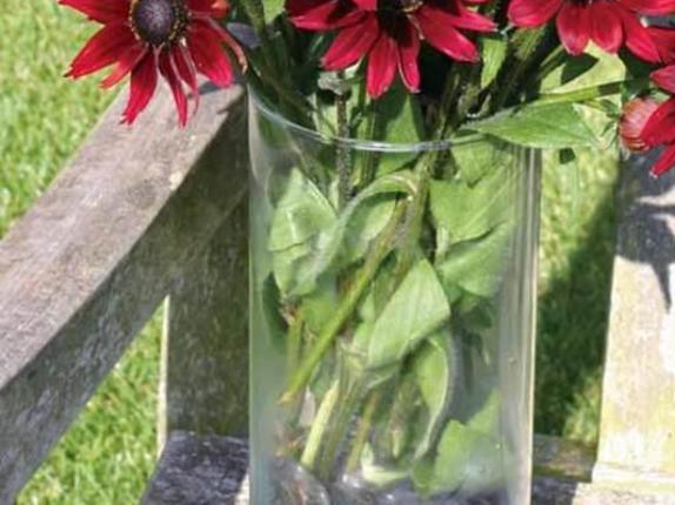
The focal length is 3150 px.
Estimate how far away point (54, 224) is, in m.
1.207
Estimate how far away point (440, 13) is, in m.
1.049
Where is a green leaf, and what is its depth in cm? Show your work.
Pixel: (539, 126)
Endpoints: (463, 129), (590, 129)
Apparent size = 590 − 463 = 127 px
True size ≈ 4.5 cm
Distance from the camera = focal length × true size ÷ apparent size = 3150 × 4.5 ÷ 127 = 111.6 cm
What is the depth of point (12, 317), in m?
1.138
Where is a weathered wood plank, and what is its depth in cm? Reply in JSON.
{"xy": [663, 283], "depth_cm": 140.3}
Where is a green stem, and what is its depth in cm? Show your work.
Pixel: (346, 307)
Endpoints: (285, 403), (405, 206)
Apparent size = √((405 − 285)² + (403 − 206)²) = 231 px
True size ≈ 8.4 cm
Distance from the camera = focal length × true size ÷ apparent size = 3150 × 8.4 ÷ 231 = 114.5 cm
